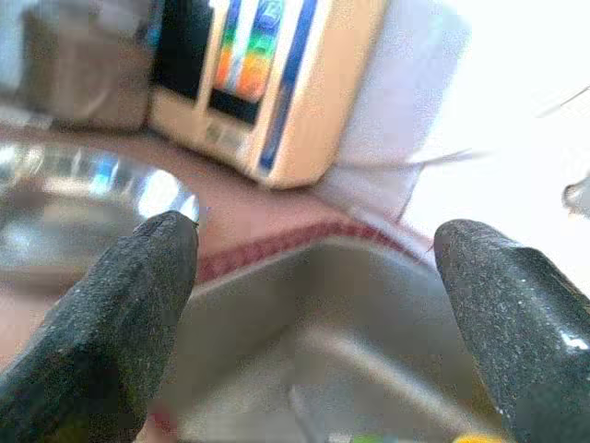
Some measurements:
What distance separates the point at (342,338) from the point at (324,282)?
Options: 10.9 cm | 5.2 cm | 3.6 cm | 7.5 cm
7.5 cm
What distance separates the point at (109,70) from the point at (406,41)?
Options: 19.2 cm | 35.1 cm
35.1 cm
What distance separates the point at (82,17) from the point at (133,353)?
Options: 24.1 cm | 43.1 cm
43.1 cm
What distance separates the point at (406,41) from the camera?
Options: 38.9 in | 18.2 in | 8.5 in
18.2 in
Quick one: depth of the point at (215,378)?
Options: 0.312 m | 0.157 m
0.312 m
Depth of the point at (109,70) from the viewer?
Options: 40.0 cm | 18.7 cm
40.0 cm
